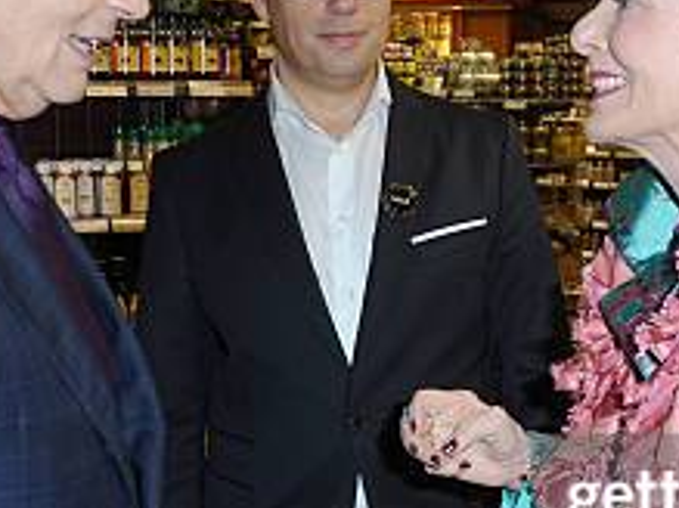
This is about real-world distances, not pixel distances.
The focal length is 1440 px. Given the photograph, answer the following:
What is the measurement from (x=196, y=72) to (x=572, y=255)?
4719mm

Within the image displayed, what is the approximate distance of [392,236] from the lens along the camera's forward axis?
248 centimetres

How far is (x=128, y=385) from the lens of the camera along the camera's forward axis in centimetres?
161

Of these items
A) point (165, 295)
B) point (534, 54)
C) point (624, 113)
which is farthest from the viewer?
point (534, 54)

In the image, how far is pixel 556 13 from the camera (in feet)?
55.4

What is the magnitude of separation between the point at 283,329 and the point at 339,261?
0.17 meters

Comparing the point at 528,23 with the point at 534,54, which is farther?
the point at 528,23

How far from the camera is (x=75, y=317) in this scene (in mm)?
1532

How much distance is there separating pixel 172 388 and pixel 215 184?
1.21ft

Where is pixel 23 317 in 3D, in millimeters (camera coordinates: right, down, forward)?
(-313, 63, 1425)

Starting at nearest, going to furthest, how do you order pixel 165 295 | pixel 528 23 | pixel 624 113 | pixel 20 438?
1. pixel 20 438
2. pixel 624 113
3. pixel 165 295
4. pixel 528 23

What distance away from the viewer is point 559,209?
10.7 metres

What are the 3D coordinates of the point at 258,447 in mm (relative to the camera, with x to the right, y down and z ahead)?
(-135, 326, 2404)

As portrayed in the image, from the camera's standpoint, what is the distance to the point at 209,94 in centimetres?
520

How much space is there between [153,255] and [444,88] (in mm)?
7342

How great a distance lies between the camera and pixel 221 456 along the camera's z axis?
96.7 inches

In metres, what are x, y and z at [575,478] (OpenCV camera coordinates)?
(0.29, 0.28, 1.76)

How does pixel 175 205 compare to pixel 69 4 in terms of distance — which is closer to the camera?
pixel 69 4

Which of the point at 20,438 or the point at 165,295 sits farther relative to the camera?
the point at 165,295

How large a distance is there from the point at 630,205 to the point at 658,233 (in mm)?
90

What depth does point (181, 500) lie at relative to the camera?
2513 millimetres

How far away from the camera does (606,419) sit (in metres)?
1.76

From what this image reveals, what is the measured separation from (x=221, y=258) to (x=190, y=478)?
397mm
